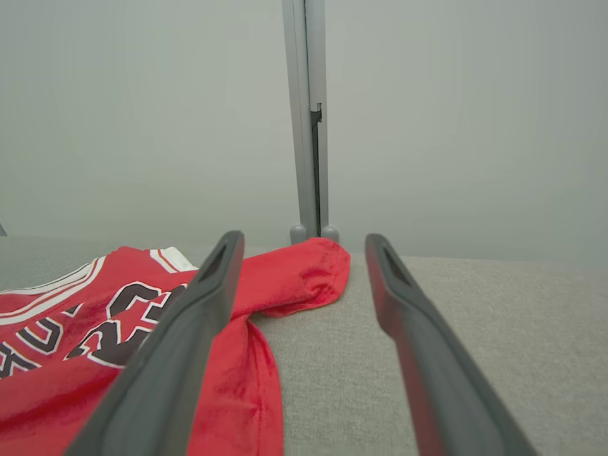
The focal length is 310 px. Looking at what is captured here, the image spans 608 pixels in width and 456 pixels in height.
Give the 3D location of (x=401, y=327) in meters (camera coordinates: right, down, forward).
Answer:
(0.024, 0.025, 0.076)

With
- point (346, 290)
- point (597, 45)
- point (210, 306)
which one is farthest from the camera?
point (597, 45)

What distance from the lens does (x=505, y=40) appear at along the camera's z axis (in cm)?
44.4

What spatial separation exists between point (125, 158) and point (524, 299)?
768 mm

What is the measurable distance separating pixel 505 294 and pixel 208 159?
1.876 feet

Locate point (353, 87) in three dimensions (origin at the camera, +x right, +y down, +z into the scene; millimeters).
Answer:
(85, -242, 524)

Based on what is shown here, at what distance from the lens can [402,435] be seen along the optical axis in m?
0.193

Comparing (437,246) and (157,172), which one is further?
(157,172)

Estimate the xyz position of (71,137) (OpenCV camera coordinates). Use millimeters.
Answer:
(-533, -208, 699)

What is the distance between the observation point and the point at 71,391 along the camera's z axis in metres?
0.206

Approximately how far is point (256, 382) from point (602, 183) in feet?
2.116

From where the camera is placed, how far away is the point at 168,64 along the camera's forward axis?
57.2 centimetres

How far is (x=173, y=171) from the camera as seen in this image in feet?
2.240

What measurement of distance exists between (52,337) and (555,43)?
0.700 meters

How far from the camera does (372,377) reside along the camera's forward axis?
0.229 meters

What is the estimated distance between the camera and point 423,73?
49.0 cm

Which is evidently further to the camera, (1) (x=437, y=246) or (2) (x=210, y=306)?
(1) (x=437, y=246)

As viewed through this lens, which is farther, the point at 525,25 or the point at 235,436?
the point at 525,25

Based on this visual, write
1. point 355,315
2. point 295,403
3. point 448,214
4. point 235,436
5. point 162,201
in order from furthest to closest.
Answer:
point 162,201
point 448,214
point 355,315
point 295,403
point 235,436

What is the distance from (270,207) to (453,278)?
0.428m

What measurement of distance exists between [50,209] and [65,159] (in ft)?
0.619

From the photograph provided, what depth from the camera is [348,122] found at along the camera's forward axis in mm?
554

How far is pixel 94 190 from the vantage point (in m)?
0.761
